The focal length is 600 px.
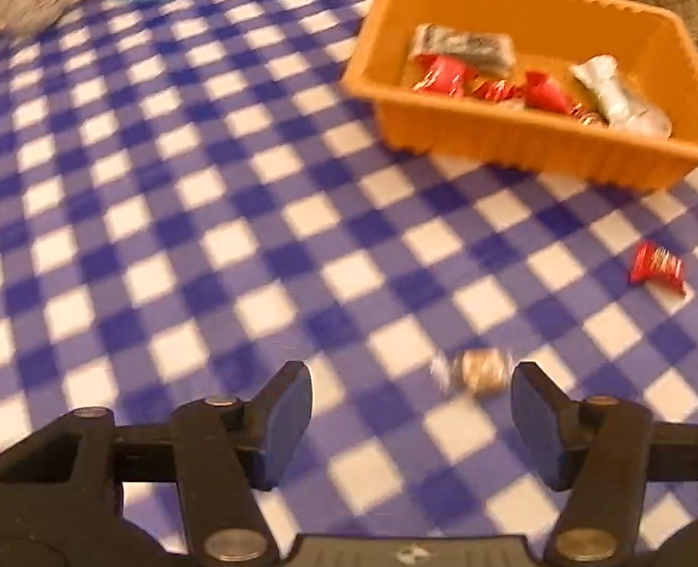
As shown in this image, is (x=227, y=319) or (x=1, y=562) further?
(x=227, y=319)

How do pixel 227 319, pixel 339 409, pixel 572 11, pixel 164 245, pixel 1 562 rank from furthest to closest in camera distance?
pixel 572 11 → pixel 164 245 → pixel 227 319 → pixel 339 409 → pixel 1 562

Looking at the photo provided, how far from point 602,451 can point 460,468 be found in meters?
0.216

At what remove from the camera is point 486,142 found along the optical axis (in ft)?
1.274

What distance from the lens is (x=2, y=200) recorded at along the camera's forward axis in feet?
1.281

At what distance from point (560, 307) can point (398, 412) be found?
119 millimetres

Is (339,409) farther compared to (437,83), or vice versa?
(437,83)

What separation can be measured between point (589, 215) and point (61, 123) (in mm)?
416

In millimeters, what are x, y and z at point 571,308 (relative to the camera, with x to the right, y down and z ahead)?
(132, 17, 340)

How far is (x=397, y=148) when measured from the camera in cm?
42.1

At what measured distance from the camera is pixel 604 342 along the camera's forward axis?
1.067ft

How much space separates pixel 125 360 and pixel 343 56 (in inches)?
12.61

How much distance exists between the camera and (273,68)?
482 mm

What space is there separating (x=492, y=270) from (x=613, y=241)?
0.299 feet

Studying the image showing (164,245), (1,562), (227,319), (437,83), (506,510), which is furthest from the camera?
(437,83)

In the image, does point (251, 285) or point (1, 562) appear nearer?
point (1, 562)

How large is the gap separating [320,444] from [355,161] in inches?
8.12

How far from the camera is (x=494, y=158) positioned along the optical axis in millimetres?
407

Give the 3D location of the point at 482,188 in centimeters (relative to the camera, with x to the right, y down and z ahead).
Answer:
(9.1, -6.5, 39.8)

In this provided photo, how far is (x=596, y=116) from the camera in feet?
1.412

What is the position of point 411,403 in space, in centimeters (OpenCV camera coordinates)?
(3.2, 6.2, 30.6)

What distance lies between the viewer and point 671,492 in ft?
0.882

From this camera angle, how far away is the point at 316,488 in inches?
10.94
